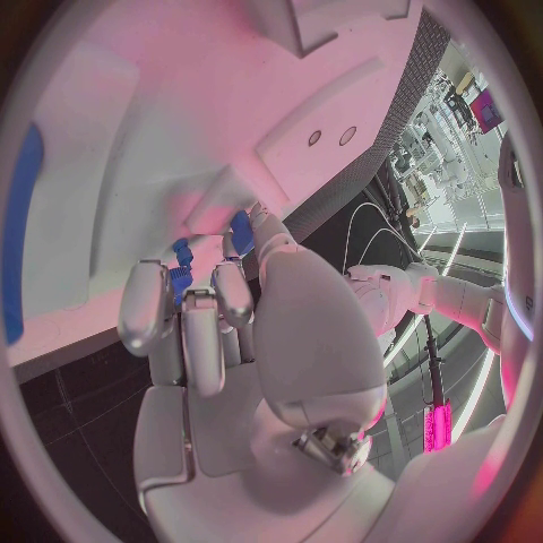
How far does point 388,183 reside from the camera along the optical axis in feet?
1.590

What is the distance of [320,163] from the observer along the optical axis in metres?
0.139

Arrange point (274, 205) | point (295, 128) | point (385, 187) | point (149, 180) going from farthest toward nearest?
point (385, 187), point (274, 205), point (295, 128), point (149, 180)

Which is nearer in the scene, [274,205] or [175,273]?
[175,273]

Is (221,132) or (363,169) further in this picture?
(363,169)

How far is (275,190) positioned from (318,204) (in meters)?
0.186

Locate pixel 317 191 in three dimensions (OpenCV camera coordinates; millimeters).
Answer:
(83, -104, 229)

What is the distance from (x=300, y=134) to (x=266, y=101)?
34 millimetres

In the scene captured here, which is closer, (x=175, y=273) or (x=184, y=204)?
(x=184, y=204)

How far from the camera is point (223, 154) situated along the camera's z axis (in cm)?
7.6

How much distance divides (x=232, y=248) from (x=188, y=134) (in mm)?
84

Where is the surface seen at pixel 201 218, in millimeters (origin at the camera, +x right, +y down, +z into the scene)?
(-47, -30, 102)

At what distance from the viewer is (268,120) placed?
0.238 ft

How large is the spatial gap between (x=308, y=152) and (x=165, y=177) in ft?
0.346

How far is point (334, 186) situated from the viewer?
0.256 metres

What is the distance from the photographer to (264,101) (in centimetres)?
6.0

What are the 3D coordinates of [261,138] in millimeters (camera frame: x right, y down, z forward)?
(-3, -67, 83)

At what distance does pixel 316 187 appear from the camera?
195 mm

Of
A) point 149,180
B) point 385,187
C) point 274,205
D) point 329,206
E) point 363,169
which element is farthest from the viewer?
point 385,187

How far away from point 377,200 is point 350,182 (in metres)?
0.417

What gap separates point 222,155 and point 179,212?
0.041 meters

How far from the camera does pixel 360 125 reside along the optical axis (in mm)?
107

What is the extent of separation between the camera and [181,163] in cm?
6.3
